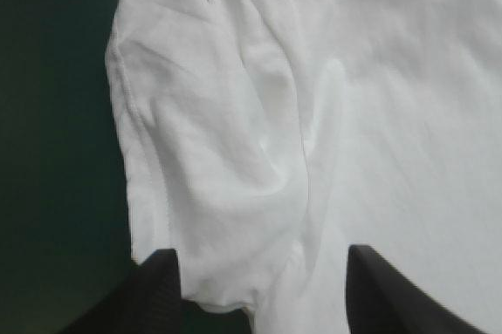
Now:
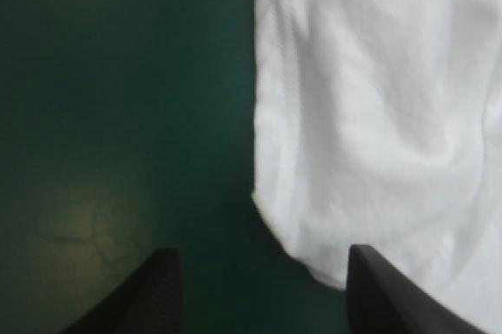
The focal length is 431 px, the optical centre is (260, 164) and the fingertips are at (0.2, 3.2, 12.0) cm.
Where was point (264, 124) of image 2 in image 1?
[135, 198]
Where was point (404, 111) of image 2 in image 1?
[237, 160]
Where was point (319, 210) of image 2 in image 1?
[193, 252]
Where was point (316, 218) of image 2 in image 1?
[191, 259]
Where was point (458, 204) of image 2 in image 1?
[297, 217]
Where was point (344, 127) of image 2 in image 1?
[194, 184]
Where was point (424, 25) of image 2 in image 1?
[233, 99]
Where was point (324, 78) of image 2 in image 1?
[172, 152]
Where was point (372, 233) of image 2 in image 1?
[234, 258]
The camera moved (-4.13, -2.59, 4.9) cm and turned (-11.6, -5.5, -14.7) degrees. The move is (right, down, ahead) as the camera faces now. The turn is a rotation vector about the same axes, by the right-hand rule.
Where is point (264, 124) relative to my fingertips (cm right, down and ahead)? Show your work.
In image 1: (135, 198)
Lens distortion: small
With the camera's turn undone = (135, 198) rotated by (11.6, 5.5, 14.7) degrees = (184, 84)
Parallax in x = 184 − 264 = -80 px
Pixels from centre = 184 − 260 = -76 px
Depth = (focal length × move right − pixels from centre × move ahead) / parallax = (431 × (-4.13) − (-76) × 4.9) / (-80) = (-1780.03 − (-372.4)) / (-80) = -1407.63 / (-80) = 17.6 cm
Right of the camera = (x − centre x) × depth / focal length = (264 − 260) × 17.6 / 431 = 0.2 cm
Down from the camera = (y − centre y) × depth / focal length = (124 − 164) × 17.6 / 431 = -1.6 cm
From the fingertips = (right, down, depth) − fingertips = (0.2, -1.6, 17.6) − (0.2, 3.2, 12.0) = (0.0, -4.8, 5.6) cm
Would closing now pinch that exact spot? no
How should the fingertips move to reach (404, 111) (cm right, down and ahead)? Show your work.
In image 1: (237, 160)
Lens distortion: small
With the camera's turn undone = (237, 160) rotated by (11.6, 5.5, 14.7) degrees = (291, 72)
Parallax in x = 291 − 404 = -113 px
Pixels from centre = 291 − 260 = 31 px
Depth = (focal length × move right − pixels from centre × move ahead) / parallax = (431 × (-4.13) − 31 × 4.9) / (-113) = (-1780.03 − 151.9) / (-113) = -1931.93 / (-113) = 17.1 cm
Right of the camera = (x − centre x) × depth / focal length = (404 − 260) × 17.1 / 431 = 5.7 cm
Down from the camera = (y − centre y) × depth / focal length = (111 − 164) × 17.1 / 431 = -2.1 cm
From the fingertips = (right, down, depth) − fingertips = (5.7, -2.1, 17.1) − (0.2, 3.2, 12.0) = (5.5, -5.3, 5.1) cm
Would closing now pinch that exact spot? no
